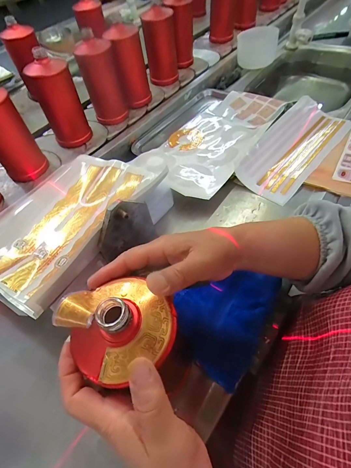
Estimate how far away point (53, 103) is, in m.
0.542
